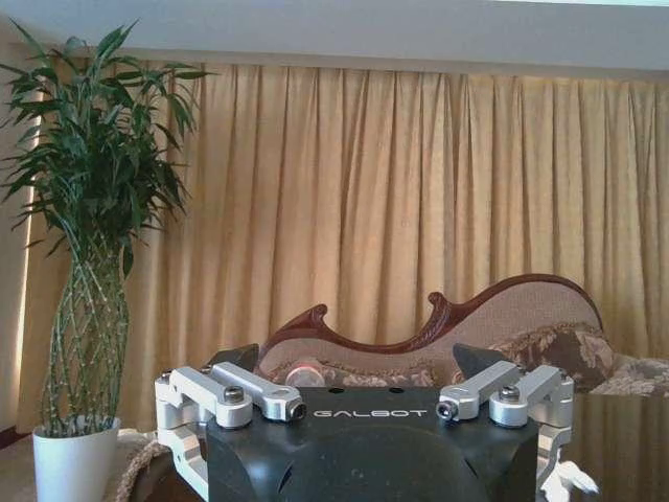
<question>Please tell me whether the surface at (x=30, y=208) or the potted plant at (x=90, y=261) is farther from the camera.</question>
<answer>surface at (x=30, y=208)</answer>
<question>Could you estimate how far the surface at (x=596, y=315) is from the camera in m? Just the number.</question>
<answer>1.97</answer>
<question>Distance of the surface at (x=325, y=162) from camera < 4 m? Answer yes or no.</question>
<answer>Yes</answer>
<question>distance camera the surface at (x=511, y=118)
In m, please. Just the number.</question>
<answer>2.63</answer>
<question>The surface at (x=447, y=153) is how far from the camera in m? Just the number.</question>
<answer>2.56</answer>
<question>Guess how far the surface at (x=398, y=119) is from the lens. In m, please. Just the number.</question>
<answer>2.58</answer>
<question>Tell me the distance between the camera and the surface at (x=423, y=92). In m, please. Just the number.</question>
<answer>2.60</answer>
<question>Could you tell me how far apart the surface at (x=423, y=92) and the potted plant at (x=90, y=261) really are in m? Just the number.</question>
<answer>2.11</answer>
